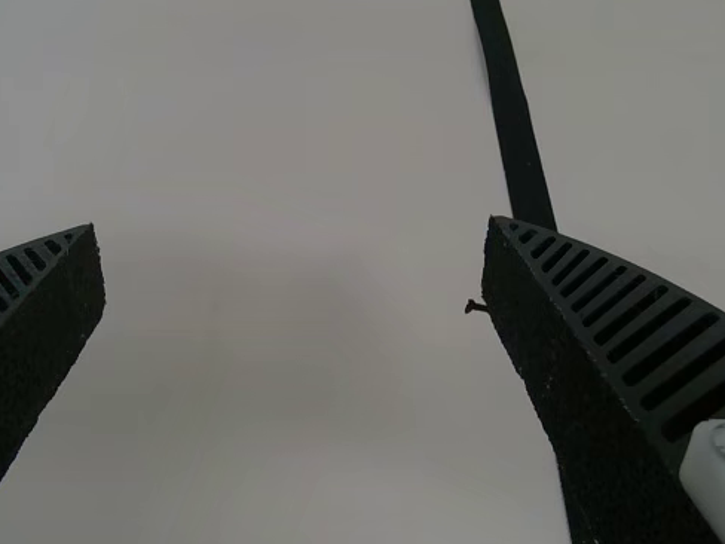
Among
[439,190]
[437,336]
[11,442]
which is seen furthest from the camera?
[439,190]

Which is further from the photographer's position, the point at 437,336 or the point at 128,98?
the point at 128,98

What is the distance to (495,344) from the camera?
30.1 cm

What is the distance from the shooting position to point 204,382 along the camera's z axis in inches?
11.12

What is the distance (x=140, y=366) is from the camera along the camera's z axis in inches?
11.26

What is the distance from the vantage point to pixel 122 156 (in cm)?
36.6

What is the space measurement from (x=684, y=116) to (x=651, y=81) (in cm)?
4.0

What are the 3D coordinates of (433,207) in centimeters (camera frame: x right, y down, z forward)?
(4.2, -3.9, 35.0)

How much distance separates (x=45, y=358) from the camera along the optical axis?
96 millimetres

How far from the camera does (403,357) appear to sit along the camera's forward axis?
11.59 inches

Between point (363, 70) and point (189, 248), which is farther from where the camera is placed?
point (363, 70)

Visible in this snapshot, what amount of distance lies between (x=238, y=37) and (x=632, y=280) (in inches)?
16.46

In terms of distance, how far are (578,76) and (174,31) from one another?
1.017 ft

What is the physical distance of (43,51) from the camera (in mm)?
426

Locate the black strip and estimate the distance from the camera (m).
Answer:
(507,81), 0.419 m

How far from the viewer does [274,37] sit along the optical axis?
44.2 cm

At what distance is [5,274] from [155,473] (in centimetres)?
18.8

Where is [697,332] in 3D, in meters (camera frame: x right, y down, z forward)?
(0.046, 0.008, 0.082)
